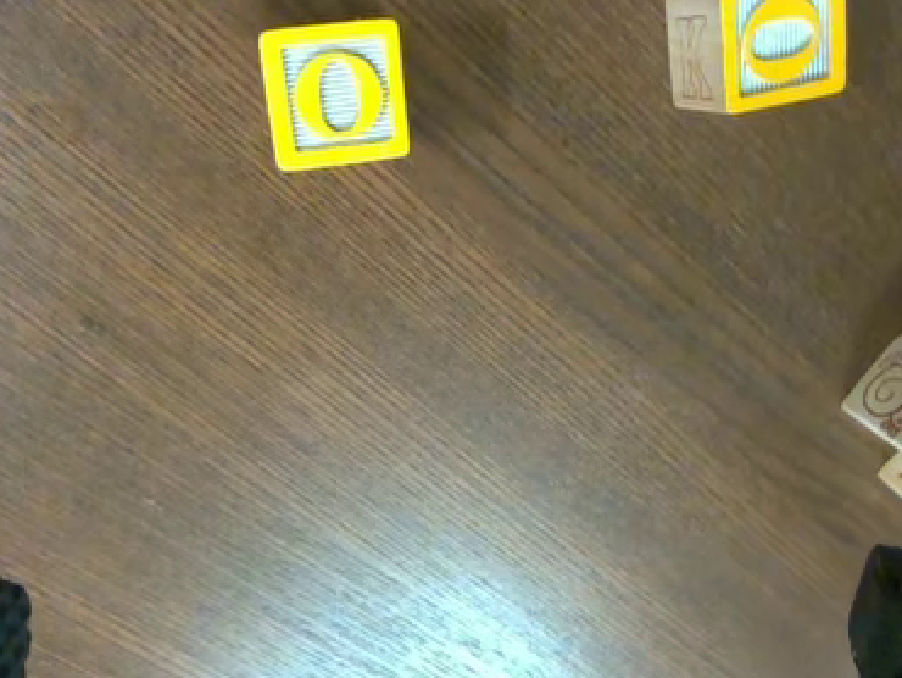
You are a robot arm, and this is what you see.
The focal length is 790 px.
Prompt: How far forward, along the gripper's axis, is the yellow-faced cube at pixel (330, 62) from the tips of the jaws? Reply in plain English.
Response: In the gripper's forward direction, the gap from the tips to the yellow-faced cube at pixel (330, 62) measures 4.4 in.

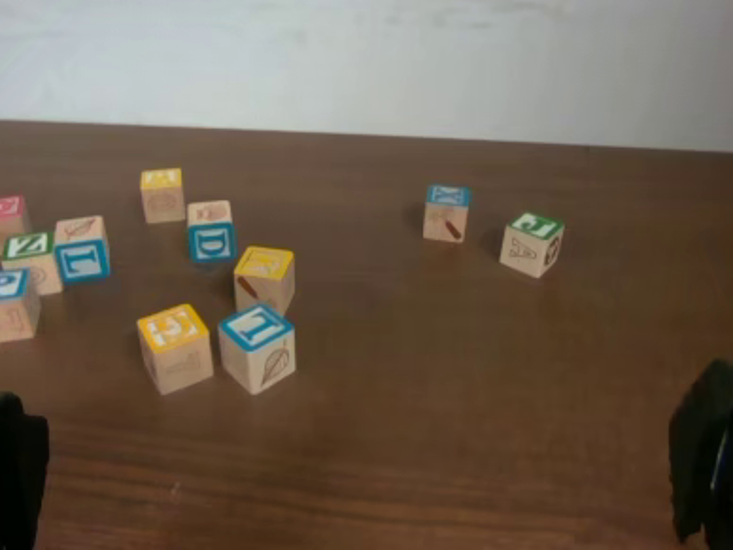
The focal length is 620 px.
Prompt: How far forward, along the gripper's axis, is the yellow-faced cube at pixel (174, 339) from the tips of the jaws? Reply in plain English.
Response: In the gripper's forward direction, the gap from the tips to the yellow-faced cube at pixel (174, 339) measures 7.5 in.

